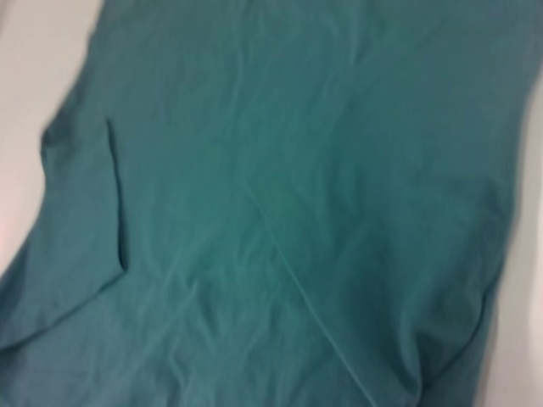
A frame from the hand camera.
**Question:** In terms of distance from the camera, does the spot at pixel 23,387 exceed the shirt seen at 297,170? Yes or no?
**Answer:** yes

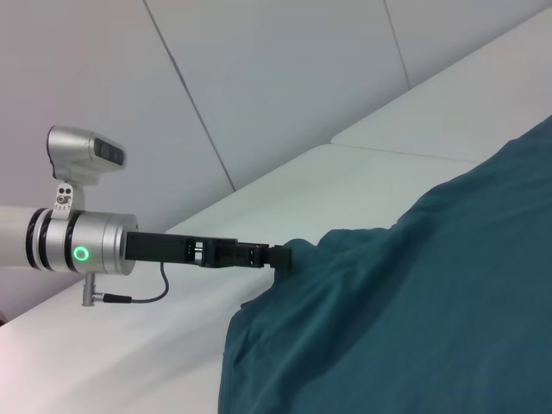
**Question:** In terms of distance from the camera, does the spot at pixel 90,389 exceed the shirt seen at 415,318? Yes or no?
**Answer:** yes

